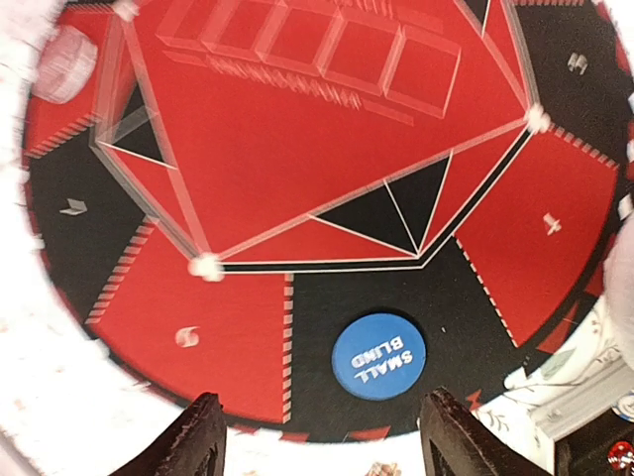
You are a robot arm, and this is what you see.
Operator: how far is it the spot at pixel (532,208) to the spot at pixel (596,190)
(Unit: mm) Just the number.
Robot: 54
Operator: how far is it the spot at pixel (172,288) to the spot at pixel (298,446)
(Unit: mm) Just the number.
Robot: 121
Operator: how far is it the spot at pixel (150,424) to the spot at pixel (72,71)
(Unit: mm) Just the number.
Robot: 257
